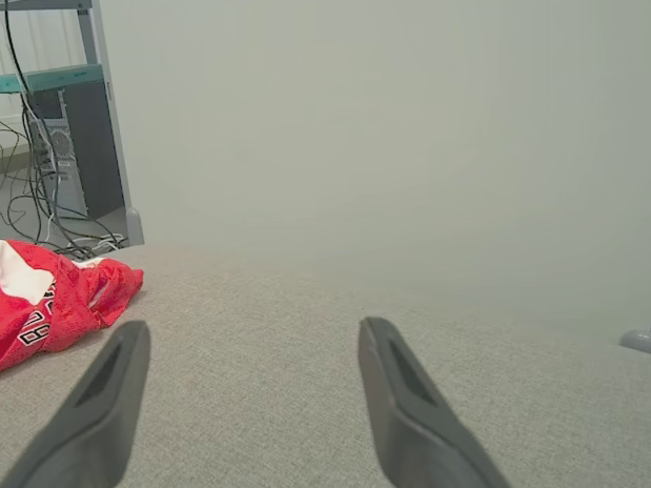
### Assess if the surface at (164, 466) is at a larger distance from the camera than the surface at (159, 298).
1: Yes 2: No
2

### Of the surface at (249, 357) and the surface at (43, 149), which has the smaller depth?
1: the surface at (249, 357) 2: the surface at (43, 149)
1

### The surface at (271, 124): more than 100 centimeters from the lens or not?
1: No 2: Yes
1

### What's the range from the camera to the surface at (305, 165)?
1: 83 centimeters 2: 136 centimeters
1

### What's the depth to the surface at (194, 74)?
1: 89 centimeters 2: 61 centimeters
1

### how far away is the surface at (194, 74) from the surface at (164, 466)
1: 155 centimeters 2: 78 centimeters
2

